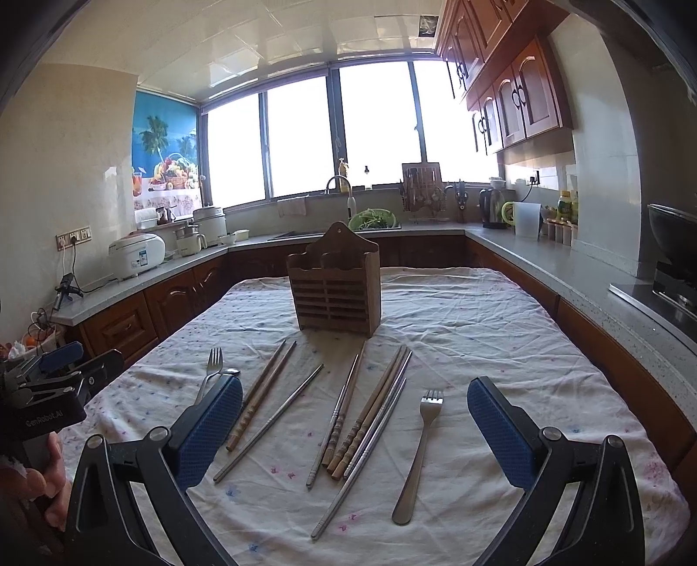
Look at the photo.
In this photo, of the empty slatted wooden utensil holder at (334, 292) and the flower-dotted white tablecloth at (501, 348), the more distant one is the empty slatted wooden utensil holder.
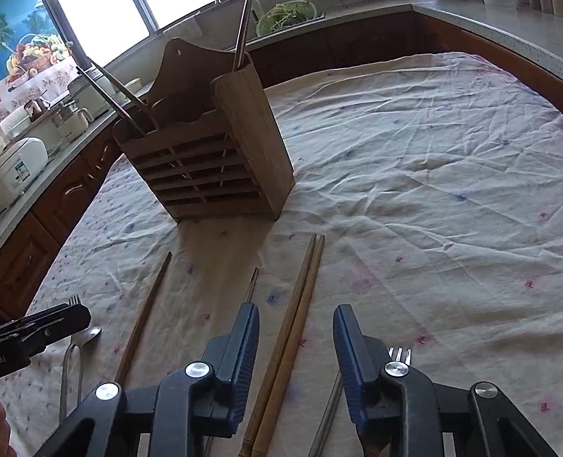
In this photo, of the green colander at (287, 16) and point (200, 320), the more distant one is the green colander at (287, 16).
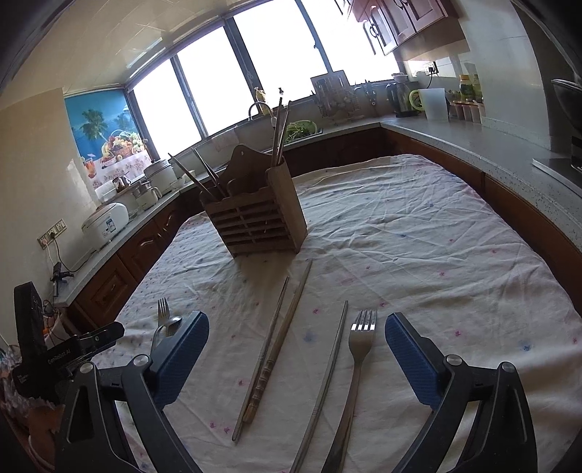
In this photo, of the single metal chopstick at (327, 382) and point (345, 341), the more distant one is point (345, 341).
